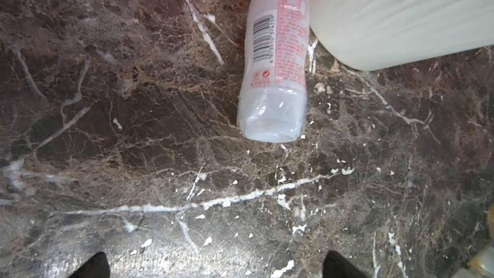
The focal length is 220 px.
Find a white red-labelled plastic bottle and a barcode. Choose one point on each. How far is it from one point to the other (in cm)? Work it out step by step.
White red-labelled plastic bottle: at (273, 93), depth ≈ 16.1 cm
Barcode: at (264, 22), depth ≈ 17.6 cm
Offset in the image plane ≈ 5.6 cm
Depth offset = 17.6 - 16.1 = 1.5 cm
Total distance = √(offset in the image plane² + depth offset²) = √(5.6² + 1.5²) = 5.8 cm
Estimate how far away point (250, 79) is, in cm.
17.3
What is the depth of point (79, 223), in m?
0.165
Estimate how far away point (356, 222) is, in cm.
26.9
